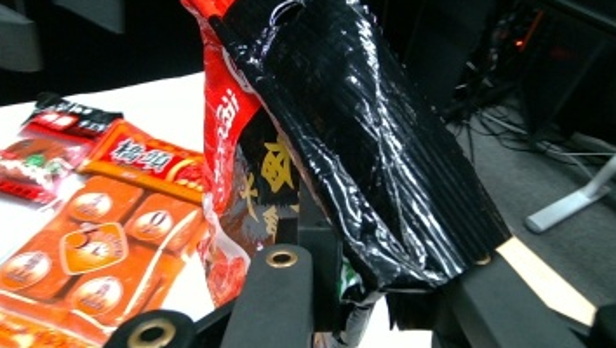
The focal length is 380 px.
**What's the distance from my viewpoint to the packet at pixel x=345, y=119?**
0.08 m or so.

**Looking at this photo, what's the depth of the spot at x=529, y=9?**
Looks like 1.66 m.

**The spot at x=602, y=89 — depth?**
Close to 1.64 m.

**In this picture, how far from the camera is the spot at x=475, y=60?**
Its depth is about 1.63 m.

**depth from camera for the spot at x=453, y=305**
I'd say 0.07 m.

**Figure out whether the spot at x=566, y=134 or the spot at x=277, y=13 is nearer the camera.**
Closer: the spot at x=277, y=13

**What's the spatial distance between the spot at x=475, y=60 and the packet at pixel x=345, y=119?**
~1.79 m

